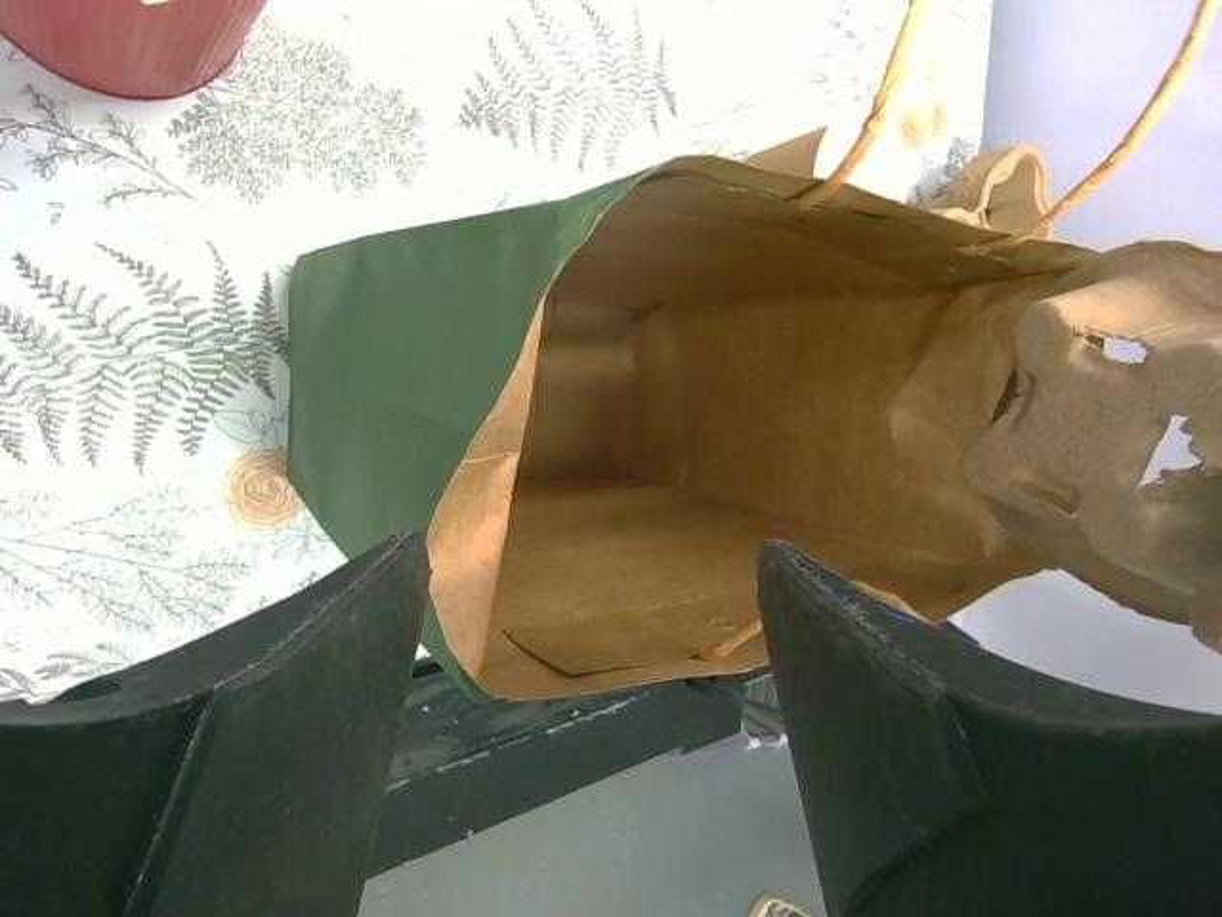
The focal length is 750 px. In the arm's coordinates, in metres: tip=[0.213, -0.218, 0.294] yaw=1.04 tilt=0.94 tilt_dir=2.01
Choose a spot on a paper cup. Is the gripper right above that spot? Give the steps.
Paper cup: at (134, 48)
Where the gripper would land: (499, 523)
Gap right in the picture ≈ -0.046 m
Gap up in the picture ≈ 0.144 m
Picture right, in the arm's axes = (cos(yaw), sin(yaw)) = (cos(1.04), sin(1.04)) = (0.506, 0.862)
Picture up, in the arm's axes = (-sin(yaw), cos(yaw)) = (-0.862, 0.506)
Move = gap right × picture right + gap up × picture up = -0.046 × (0.506, 0.862) + 0.144 × (-0.862, 0.506) = (-0.147, 0.033) m
Target = tip + move = (0.213, -0.218) + (-0.147, 0.033) = (0.066, -0.185) m
Distance to move = √((-0.147)² + 0.033²) = 0.151 m
Lined up (within 0.02 m)? 0.151 ≥ 0.02, so no
